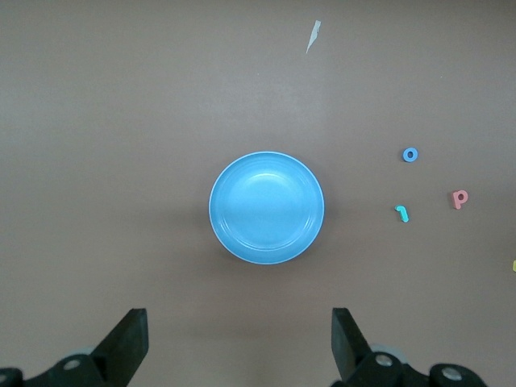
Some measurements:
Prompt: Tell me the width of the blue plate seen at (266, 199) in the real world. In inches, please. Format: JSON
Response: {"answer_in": 7.7}

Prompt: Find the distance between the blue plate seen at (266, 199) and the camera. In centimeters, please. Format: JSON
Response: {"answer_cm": 55.3}

